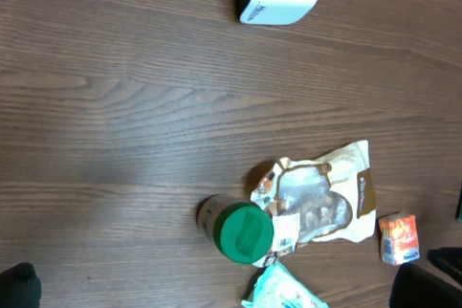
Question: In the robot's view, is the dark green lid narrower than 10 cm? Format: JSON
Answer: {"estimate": true}

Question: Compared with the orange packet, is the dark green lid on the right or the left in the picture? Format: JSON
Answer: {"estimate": "left"}

